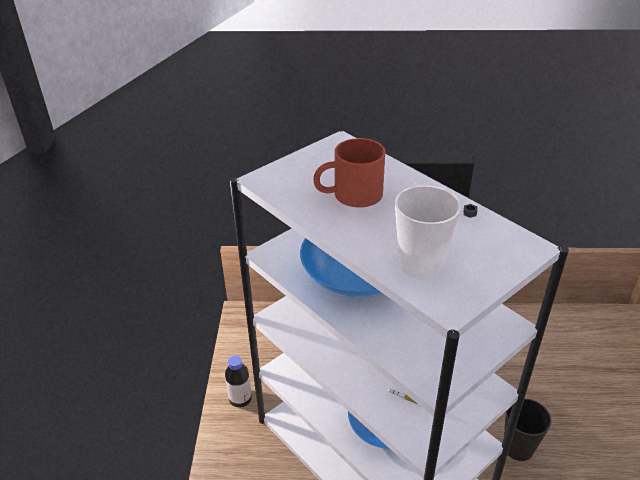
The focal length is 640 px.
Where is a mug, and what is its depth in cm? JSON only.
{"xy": [354, 176], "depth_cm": 94.0}
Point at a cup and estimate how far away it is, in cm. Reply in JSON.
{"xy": [529, 424], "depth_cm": 137.4}
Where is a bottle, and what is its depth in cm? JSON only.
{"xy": [238, 382], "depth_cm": 141.8}
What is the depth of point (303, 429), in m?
1.41
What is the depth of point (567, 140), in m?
3.98
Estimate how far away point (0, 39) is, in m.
3.48
